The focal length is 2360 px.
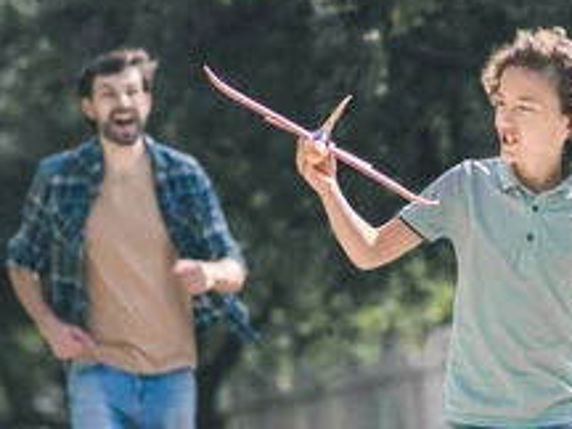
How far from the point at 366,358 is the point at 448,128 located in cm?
1844

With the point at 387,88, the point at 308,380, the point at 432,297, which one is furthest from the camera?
the point at 308,380

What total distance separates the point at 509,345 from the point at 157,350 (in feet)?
8.90

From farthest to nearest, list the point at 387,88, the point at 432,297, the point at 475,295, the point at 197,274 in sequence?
1. the point at 432,297
2. the point at 387,88
3. the point at 197,274
4. the point at 475,295

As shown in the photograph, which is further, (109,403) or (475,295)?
(109,403)

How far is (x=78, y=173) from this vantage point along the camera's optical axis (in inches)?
337

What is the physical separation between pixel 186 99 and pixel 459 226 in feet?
28.7

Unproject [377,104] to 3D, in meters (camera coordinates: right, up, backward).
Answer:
(0.56, 0.68, -14.60)

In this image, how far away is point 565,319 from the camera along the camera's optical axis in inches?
232

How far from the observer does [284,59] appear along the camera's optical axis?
14.8m

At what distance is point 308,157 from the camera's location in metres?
5.79

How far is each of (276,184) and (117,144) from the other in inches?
301

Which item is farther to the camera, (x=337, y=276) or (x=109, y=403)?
(x=337, y=276)

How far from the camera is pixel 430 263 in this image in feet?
63.8

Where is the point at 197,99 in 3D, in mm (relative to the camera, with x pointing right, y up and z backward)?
(-548, 714, -14780)

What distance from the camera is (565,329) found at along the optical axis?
591 centimetres

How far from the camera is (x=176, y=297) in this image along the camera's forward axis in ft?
27.9

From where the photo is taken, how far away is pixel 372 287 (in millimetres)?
18340

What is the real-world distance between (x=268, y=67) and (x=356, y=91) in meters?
1.59

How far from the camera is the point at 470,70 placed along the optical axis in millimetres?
14713

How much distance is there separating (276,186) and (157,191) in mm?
7697

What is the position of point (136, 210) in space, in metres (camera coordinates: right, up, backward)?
(-0.54, 0.01, -8.57)
